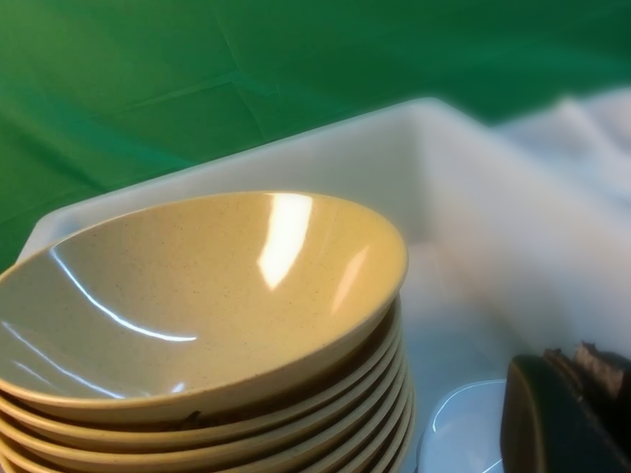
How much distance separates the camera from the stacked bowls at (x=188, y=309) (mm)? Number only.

426

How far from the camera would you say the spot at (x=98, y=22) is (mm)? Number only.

634

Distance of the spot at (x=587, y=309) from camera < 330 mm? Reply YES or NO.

NO

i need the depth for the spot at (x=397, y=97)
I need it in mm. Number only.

700

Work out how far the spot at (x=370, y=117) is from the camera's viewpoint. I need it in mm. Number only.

659

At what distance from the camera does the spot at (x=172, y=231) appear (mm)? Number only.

439

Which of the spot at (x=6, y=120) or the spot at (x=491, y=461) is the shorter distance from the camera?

spot at (x=491, y=461)

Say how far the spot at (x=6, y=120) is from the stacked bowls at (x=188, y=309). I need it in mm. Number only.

371

